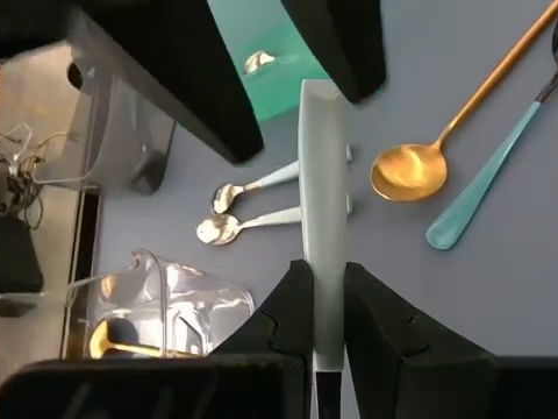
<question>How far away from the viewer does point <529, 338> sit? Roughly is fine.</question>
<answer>Roughly 8 inches from the viewpoint.</answer>
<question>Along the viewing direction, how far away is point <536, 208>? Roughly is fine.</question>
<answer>That's 9 inches.</answer>
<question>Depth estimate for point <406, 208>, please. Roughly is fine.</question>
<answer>About 10 inches from the camera.</answer>
